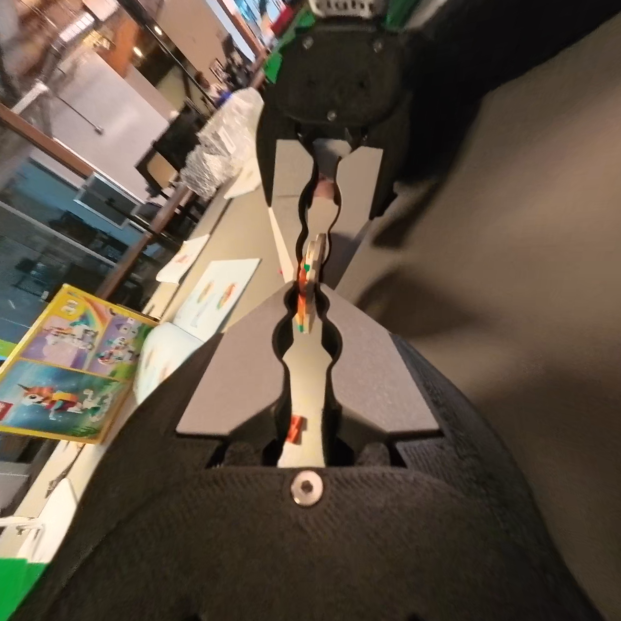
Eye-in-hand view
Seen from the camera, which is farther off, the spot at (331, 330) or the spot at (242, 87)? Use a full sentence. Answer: From the camera's viewpoint, the farther of the spot at (331, 330) and the spot at (242, 87) is the spot at (242, 87).
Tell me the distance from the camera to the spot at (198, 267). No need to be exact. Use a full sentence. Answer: From the lens, the spot at (198, 267) is about 0.50 m away.
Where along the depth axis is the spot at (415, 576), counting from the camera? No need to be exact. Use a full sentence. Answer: The spot at (415, 576) is at a depth of 0.04 m.
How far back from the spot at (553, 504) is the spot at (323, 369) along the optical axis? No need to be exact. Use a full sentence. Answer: Taking the spot at (553, 504) as the reference, the spot at (323, 369) is farther away by 0.09 m.
